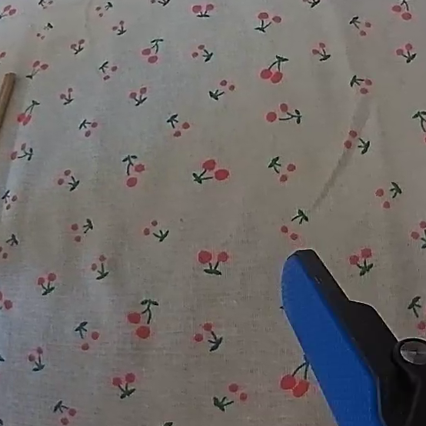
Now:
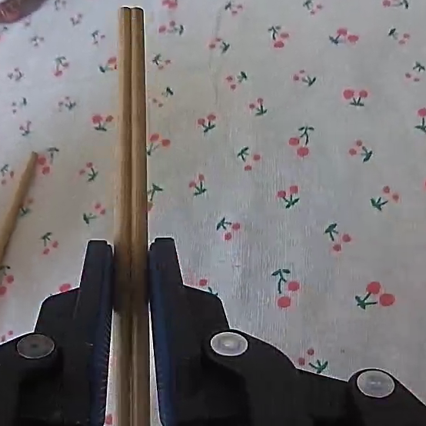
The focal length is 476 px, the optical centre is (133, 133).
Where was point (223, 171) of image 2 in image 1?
[87, 82]
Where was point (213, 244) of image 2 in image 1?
[76, 140]
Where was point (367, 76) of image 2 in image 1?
out of view
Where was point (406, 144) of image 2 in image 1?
[245, 44]
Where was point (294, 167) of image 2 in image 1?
[145, 72]
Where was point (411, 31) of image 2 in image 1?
out of view
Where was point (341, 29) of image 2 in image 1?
out of view
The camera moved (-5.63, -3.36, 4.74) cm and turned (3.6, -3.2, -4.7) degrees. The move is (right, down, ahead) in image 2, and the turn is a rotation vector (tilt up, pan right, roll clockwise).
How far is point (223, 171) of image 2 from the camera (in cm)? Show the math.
Match in image 1: (87, 82)
Lens distortion: small
Without the rotation = (87, 82) rotated by (-3.6, 3.2, 4.7) degrees = (117, 110)
Parallax in x = 117 - 223 = -106 px
Pixels from centre = 117 - 133 = -16 px
Depth = (focal length * move right - pixels from centre * move ahead) / parallax = (476 * (-5.63) - (-16) * 4.74) / (-106) = (-2679.88 - (-75.84)) / (-106) = -2604.04 / (-106) = 24.6 cm
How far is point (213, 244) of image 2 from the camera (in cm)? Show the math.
Match in image 1: (76, 140)
Lens distortion: small
Without the rotation = (76, 140) rotated by (-3.6, 3.2, 4.7) degrees = (101, 166)
Parallax in x = 101 - 213 = -112 px
Pixels from centre = 101 - 133 = -32 px
Depth = (focal length * move right - pixels from centre * move ahead) / parallax = (476 * (-5.63) - (-32) * 4.74) / (-112) = (-2679.88 - (-151.68)) / (-112) = -2528.2 / (-112) = 22.6 cm
